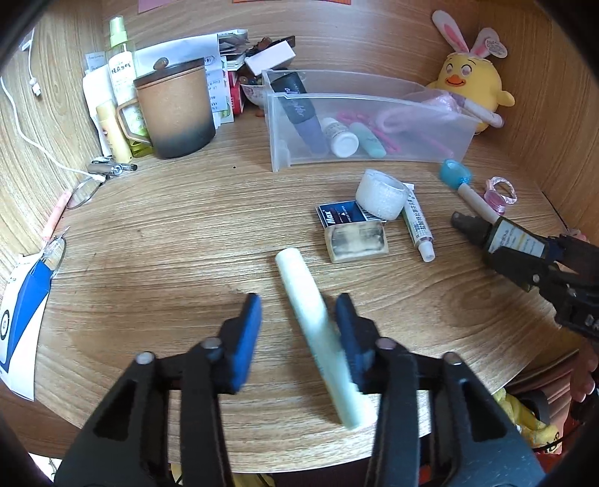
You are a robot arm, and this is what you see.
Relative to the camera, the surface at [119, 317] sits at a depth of 116 mm.
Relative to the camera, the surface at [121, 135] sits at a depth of 212 mm.
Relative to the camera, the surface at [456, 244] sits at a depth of 159 mm.
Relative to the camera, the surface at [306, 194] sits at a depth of 193 mm.
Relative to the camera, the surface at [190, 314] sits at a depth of 123 mm.
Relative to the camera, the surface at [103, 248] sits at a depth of 153 mm.
